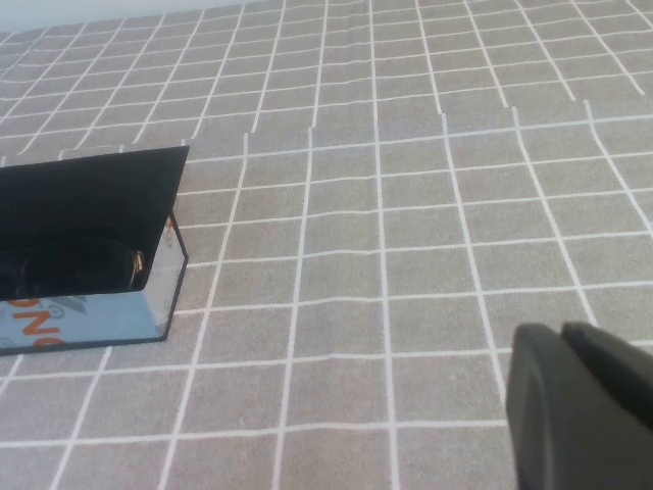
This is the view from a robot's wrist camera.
> Based on this photo, what's the distance between the case at (92,199) and point (191,431)? Reply in plain English. (Use missing if it's out of view.)
Close to 15.9 centimetres.
> does the camera sit more than 20 centimetres from point (378,218)
(yes/no)
Yes
> Depth estimate for point (450,350), please. Reply in plain English.
It's roughly 29.9 centimetres from the lens.
